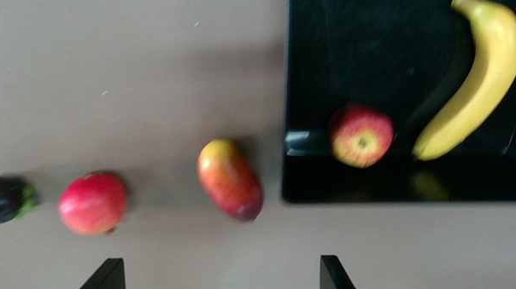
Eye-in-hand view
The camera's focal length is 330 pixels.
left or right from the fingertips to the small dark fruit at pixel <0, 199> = Left
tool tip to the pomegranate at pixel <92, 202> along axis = 24.5 centimetres
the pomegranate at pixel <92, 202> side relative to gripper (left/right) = Left
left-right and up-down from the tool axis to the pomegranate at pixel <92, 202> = 18.1 centimetres left, 3.9 centimetres down
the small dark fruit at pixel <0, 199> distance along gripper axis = 26.3 centimetres
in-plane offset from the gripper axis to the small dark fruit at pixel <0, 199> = 31.2 centimetres left, 4.0 centimetres down
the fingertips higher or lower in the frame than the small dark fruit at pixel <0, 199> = Lower
